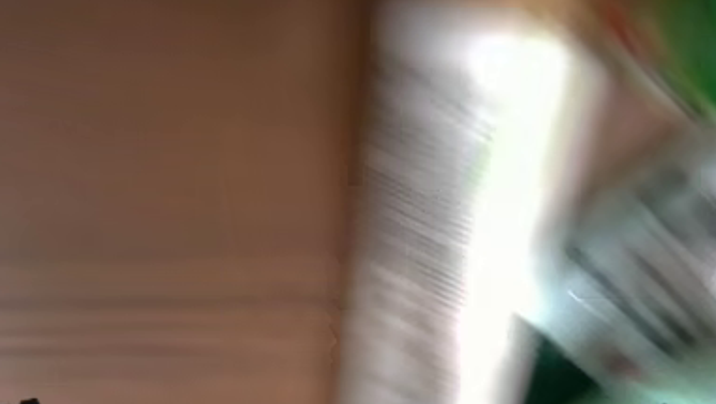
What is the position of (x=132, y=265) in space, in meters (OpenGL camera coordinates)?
(-0.084, -0.024, -0.222)

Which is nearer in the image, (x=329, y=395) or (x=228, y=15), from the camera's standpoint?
(x=228, y=15)

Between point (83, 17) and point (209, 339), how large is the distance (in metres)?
0.12

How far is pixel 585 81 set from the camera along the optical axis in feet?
0.64

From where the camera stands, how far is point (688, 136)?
0.645 ft

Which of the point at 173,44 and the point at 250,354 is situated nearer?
the point at 173,44

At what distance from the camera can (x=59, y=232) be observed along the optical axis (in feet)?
0.72

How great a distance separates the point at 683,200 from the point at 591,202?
29mm

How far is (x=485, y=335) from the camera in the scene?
21.9cm

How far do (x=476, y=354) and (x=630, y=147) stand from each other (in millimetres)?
88

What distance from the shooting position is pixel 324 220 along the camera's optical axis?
0.21 metres

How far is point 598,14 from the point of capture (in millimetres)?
189

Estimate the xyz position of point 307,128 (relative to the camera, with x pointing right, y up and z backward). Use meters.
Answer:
(-0.017, 0.024, -0.204)

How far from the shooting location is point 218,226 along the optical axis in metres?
0.21

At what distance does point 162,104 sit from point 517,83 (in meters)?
0.12

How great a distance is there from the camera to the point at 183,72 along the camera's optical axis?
0.20 meters

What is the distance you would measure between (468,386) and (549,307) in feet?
0.14

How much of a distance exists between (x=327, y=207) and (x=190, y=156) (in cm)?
5.1

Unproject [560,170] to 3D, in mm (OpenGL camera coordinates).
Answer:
(66, 10, -202)

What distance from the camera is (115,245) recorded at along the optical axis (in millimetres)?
220
